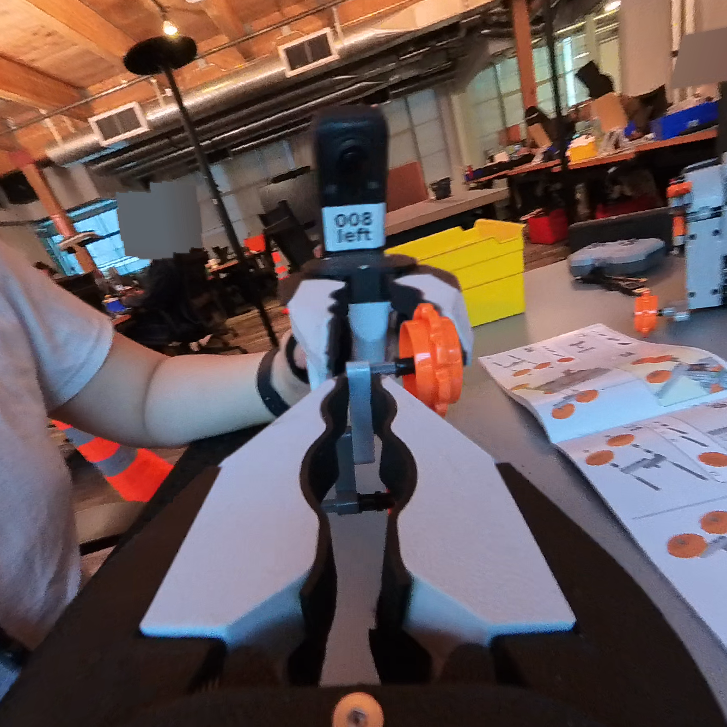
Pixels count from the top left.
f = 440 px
<question>From this vantage point, how far off is point <298, 309>?</question>
<answer>Approx. 0.212m.</answer>
<question>Depth order question: does point <631, 617> come after point <292, 223> going away from the camera?</question>
<answer>No.</answer>
<question>Point <194, 541> nearer to the lens than point <357, 411>?</question>
<answer>Yes.</answer>
<question>Looking at this photo, what's the depth of point <689, 660>?</question>
<answer>Approx. 0.055m.</answer>
<question>Give the depth of point <309, 256> relative to the camera.</question>
<answer>Approx. 2.213m.</answer>
<question>dist point <631, 617> to point <298, 309>?</question>
<answer>Approx. 0.178m.</answer>
